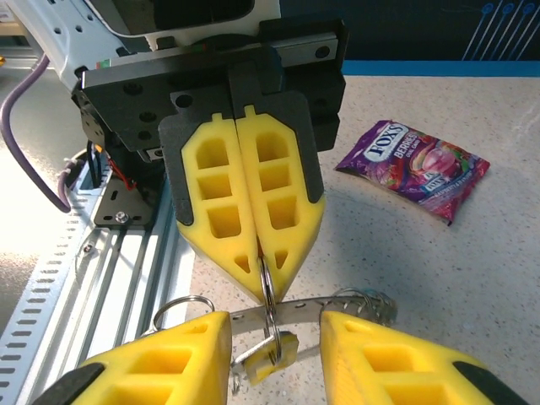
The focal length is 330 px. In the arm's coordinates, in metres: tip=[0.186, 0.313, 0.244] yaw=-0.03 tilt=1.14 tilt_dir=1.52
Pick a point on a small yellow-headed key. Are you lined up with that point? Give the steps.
Small yellow-headed key: pixel (270, 350)
Going straight down, the gripper lands at: (273, 349)
Offset right in the picture ≈ -0.001 m
Offset up in the picture ≈ 0.001 m
Picture right, in the arm's axes = (cos(yaw), sin(yaw)) = (cos(-0.03), sin(-0.03)) = (1.000, -0.030)
Picture up, in the arm's axes = (-sin(yaw), cos(yaw)) = (0.030, 1.000)
Move = offset right * picture right + offset up * picture up = -0.001 * (1.000, -0.030) + 0.001 * (0.030, 1.000) = (-0.001, 0.001) m
Target = tip + move = (0.186, 0.313) + (-0.001, 0.001) = (0.185, 0.314) m
Length of the move = sqrt((-0.001)^2 + 0.001^2) = 0.001 m
Lined up (within 0.02 m)? 0.001 < 0.02, so yes
